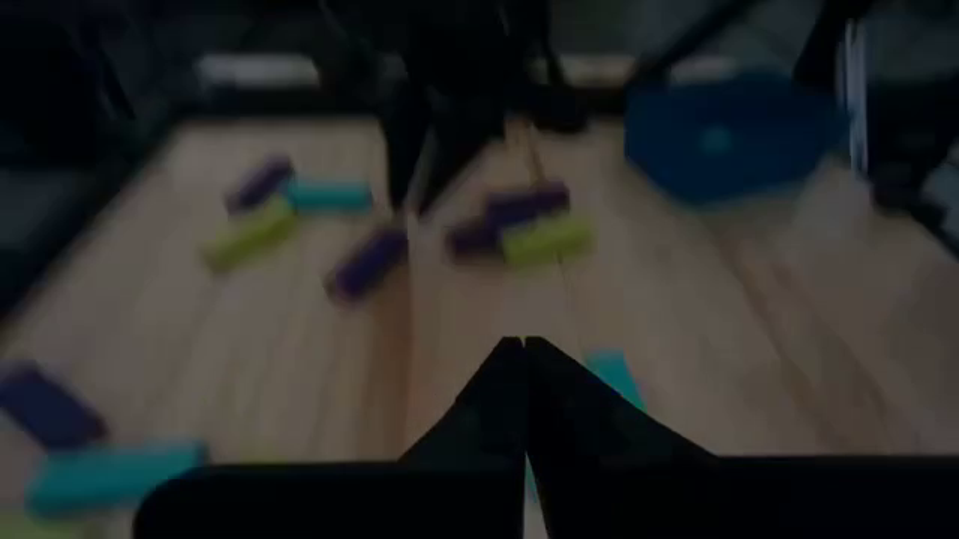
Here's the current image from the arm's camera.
What does the smooth yellow-green block at (558, 237) measure across in millimeters? Tell me briefly. -> Just about 34 mm.
need distance the smooth yellow-green block at (558, 237) to the purple block at (48, 412)
(in millimeters) Tell me briefly. -> Roughly 339 mm.
Along the viewing direction, how far away is the purple block at (48, 412) in millimeters? Tell me briefly. -> Estimated at 263 mm.
